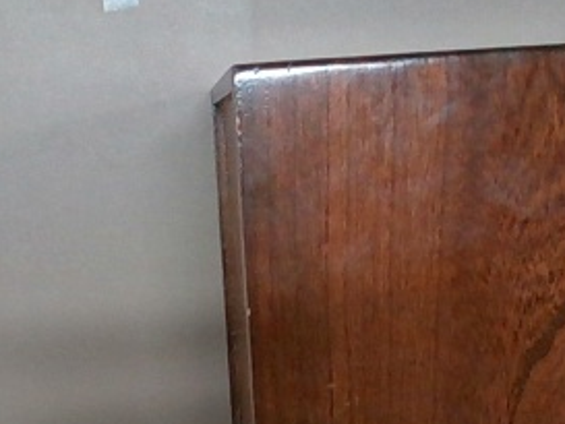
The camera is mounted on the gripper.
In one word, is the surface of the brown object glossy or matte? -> Glossy
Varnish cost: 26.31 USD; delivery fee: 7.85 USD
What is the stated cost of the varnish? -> 26.31 USD
How far would I have to move to get from the spot at (67, 50) to the glossy reddish-brown wooden box seen at (514, 350) in a straight line? Round it. -> 35 cm
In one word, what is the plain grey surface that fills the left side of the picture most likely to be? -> Wall
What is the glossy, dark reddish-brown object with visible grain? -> A wooden panel or piece of furniture
